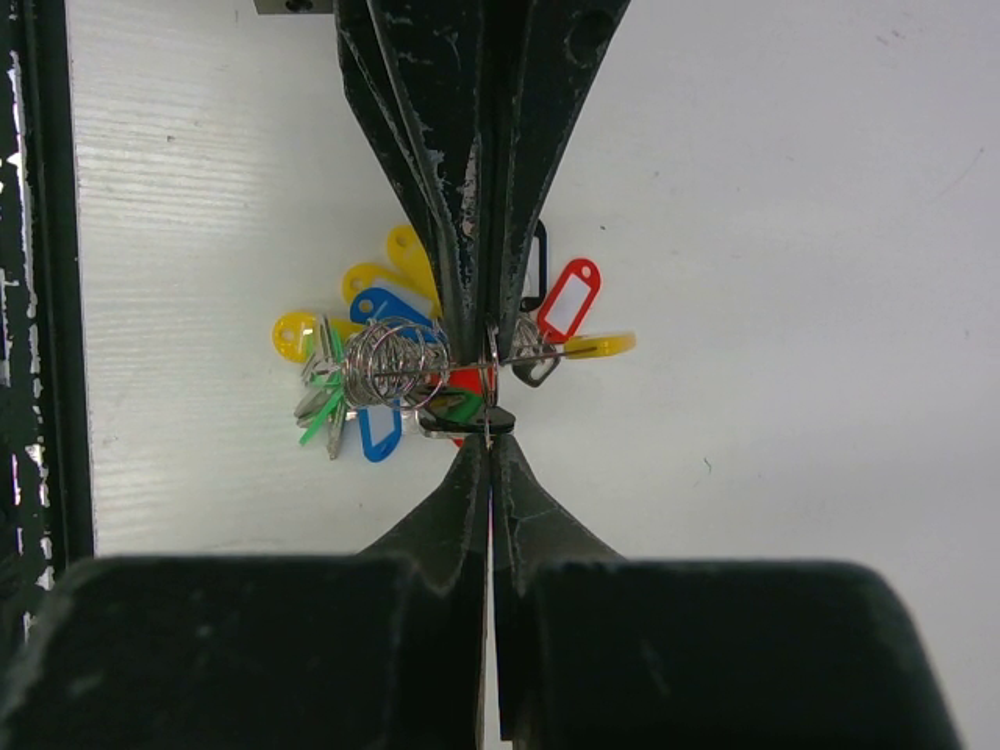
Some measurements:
<question>Suppose the blue tag at (380, 421) and the red tag at (567, 303) swapped spots. In the image, which side of the red tag at (567, 303) would the blue tag at (380, 421) then be on: right or left?</question>
<answer>right</answer>
<question>To reach the blue tag at (380, 421) starting at the red tag at (567, 303), which would be the wrong way to move in the image, right or left?</question>
<answer>right</answer>
